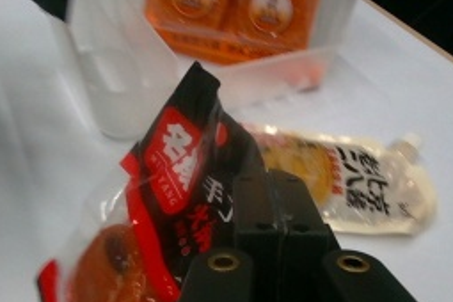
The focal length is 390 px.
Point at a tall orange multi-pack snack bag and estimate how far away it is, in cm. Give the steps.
Location: (228, 16)
Opposite edges: (148, 17), (313, 17)
Span in pixels = 313 - 148 = 165 px
Real span: about 14.5 cm
Distance from the camera = focal length * real span / span in pixels = 390 * 14.5 / 165 = 34.3 cm
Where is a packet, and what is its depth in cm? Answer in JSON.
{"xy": [370, 185], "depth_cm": 27.5}
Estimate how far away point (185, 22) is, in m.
0.337
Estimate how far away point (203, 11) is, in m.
0.332
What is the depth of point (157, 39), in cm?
27.5
